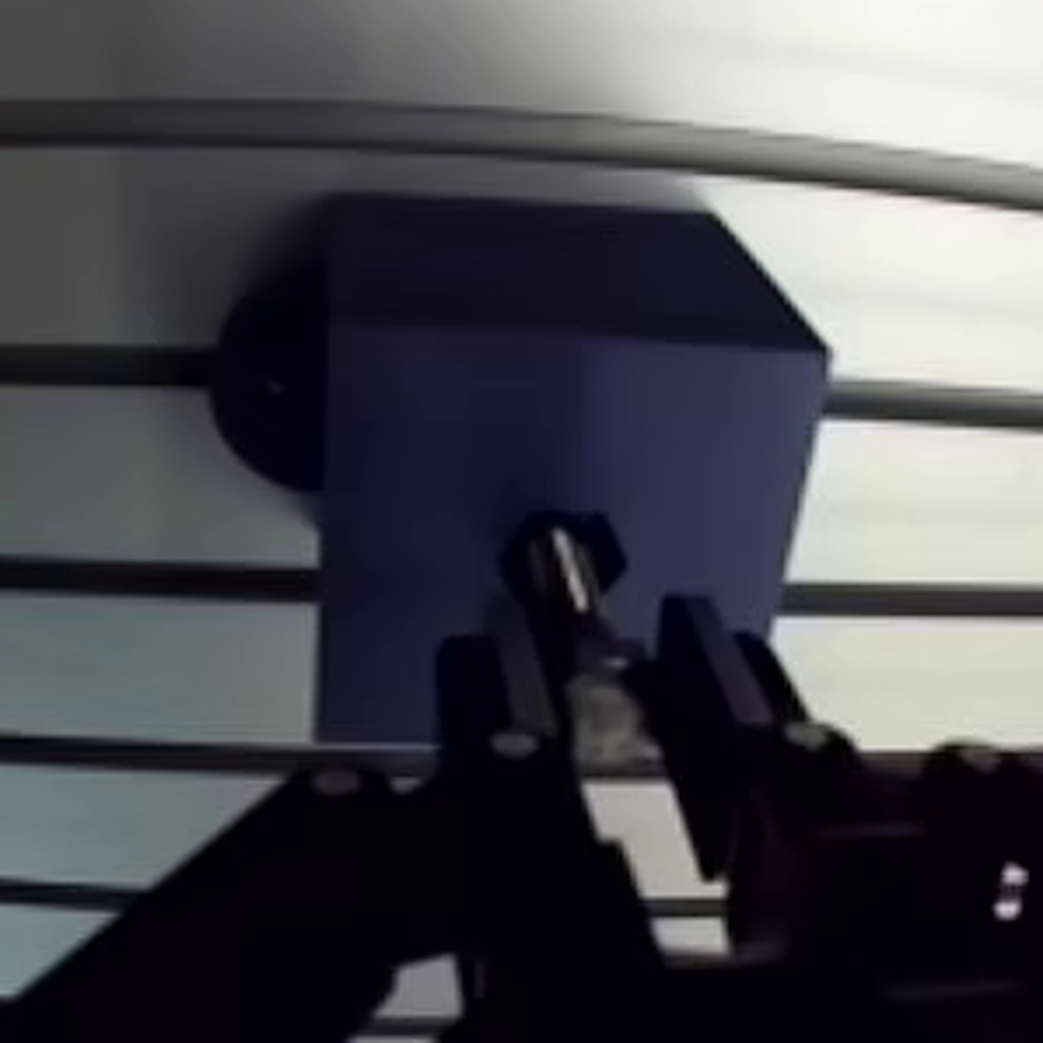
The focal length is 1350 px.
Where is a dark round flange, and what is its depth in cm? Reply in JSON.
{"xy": [267, 379], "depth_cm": 25.1}
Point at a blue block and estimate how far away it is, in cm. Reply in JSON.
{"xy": [554, 428], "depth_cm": 19.4}
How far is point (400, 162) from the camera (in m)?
0.245
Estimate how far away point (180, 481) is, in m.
0.278
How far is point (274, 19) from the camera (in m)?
0.231
